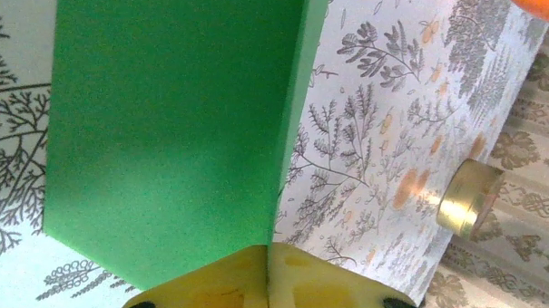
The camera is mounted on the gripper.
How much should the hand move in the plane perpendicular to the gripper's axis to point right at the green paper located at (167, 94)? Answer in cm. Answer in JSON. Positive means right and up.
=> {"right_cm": -2.7, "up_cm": 3.9}
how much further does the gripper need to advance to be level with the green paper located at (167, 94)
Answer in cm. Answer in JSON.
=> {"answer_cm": 2.0}
